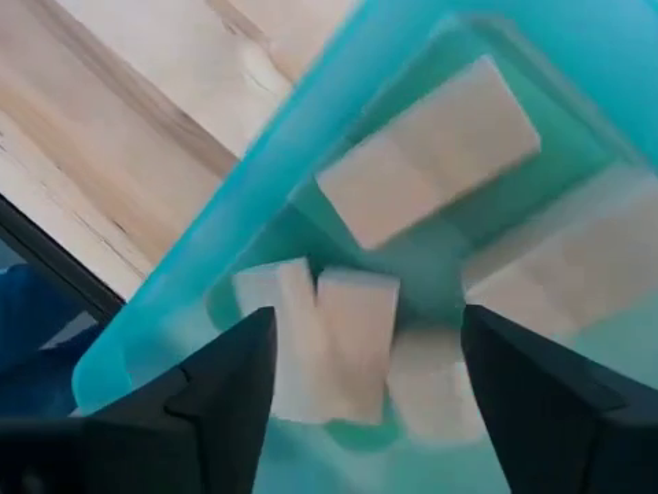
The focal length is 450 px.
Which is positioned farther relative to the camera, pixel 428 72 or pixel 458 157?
pixel 428 72

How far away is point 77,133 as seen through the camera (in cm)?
19.2

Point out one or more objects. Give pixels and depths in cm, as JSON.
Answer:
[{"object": "tan blocks", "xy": [428, 151], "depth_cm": 13.0}, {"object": "green tray", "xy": [158, 343], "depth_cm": 21.4}]

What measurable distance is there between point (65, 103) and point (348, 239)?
0.442 feet

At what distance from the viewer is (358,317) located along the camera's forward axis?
16.1 centimetres

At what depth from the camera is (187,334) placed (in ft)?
0.689

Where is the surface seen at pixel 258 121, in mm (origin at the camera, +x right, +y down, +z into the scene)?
(-27, -48, 171)

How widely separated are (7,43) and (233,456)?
0.205m

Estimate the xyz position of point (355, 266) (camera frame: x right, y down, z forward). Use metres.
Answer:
(0.011, 0.008, 0.179)

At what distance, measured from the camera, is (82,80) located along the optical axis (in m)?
0.184

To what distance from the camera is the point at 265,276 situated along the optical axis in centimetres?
16.0

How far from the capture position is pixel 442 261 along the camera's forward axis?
0.556ft

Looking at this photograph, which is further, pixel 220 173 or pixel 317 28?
pixel 220 173

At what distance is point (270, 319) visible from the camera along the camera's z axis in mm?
98

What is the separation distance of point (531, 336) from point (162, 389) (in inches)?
2.64

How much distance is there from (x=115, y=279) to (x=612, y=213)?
0.202 metres

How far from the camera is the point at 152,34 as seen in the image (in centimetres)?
17.1
